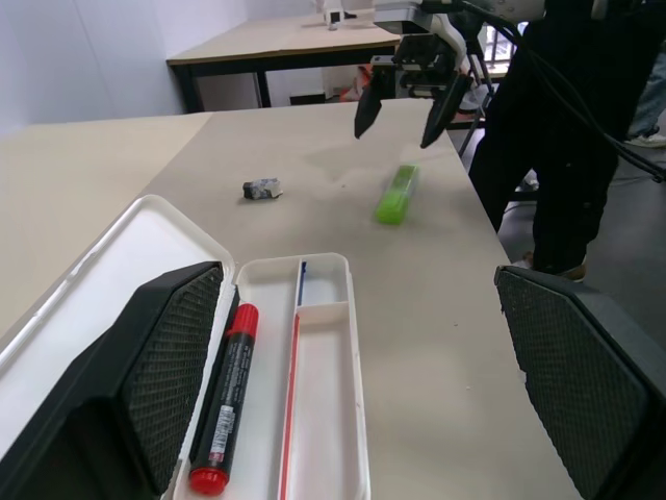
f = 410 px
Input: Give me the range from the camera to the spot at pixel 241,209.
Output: approximately 0.438 metres
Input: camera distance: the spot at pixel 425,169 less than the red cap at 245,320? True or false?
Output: false
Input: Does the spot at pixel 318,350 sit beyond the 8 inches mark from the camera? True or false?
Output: true
